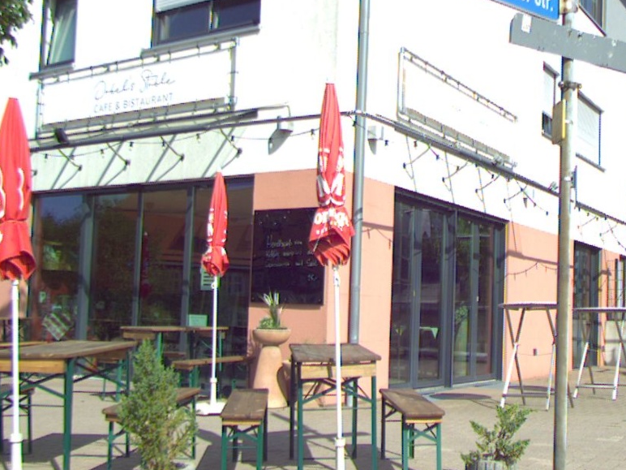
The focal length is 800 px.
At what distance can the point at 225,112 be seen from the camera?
956 centimetres

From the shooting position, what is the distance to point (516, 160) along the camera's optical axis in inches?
494

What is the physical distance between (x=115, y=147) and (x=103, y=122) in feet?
1.15

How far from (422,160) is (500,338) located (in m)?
3.67

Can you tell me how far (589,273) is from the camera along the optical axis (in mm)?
16670

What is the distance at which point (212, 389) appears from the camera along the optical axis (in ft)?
30.9

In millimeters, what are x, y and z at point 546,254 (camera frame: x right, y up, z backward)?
(4074, -322, -13777)

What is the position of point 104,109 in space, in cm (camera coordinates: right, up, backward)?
(-269, 157, -1082)

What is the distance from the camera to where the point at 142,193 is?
10718mm

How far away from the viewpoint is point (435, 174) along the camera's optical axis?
1050cm

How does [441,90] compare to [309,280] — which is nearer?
[309,280]

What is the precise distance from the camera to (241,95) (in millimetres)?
9474

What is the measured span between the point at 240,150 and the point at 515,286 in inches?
215

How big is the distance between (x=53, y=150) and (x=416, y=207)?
506 cm

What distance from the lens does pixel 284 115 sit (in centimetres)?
789

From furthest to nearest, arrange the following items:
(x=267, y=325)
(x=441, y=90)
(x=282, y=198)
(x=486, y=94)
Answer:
(x=486, y=94)
(x=441, y=90)
(x=282, y=198)
(x=267, y=325)

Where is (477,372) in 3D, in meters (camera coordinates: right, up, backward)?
(2.84, -2.28, -13.65)

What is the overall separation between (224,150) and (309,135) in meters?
1.25

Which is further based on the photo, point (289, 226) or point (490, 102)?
point (490, 102)

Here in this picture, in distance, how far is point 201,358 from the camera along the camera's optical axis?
836 cm

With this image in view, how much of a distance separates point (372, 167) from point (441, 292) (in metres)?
2.55

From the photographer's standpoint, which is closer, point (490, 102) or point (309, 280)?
point (309, 280)

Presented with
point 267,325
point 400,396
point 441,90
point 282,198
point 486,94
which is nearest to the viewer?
point 267,325
